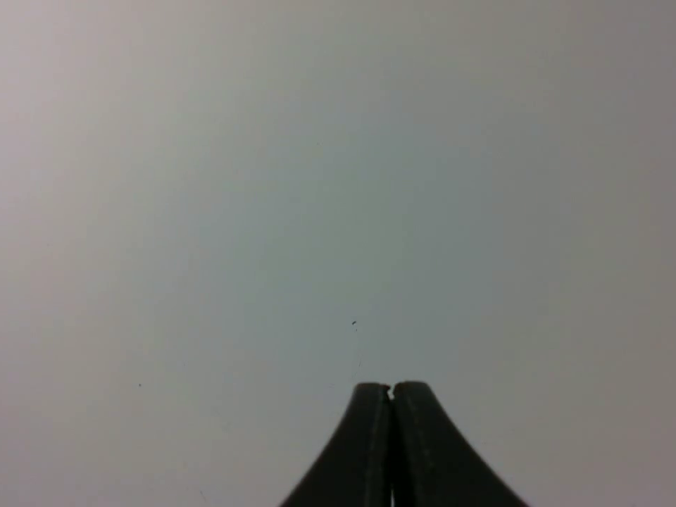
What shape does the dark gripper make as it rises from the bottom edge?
It makes a roughly triangular shape that narrows toward the top.
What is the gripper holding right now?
The gripper doesn't appear to be holding anything.
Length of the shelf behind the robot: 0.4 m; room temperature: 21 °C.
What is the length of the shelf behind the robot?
The shelf behind the robot is 0.4 m long.
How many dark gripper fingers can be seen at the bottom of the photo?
Two fingers.
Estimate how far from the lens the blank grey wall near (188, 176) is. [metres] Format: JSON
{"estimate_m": 0.334}
